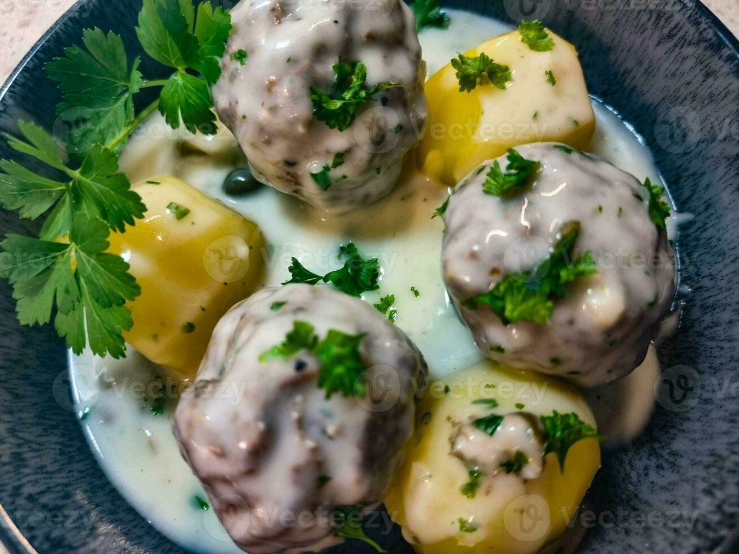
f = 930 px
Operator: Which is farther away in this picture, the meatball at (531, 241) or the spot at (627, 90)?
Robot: the spot at (627, 90)
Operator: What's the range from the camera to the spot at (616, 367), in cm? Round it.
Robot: around 19 centimetres
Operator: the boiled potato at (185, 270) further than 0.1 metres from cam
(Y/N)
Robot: Y
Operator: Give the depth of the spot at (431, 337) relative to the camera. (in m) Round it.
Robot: around 0.21 metres
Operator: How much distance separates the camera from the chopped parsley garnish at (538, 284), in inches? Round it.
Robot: around 7 inches
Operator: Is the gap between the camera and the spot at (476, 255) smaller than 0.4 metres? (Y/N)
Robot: Y
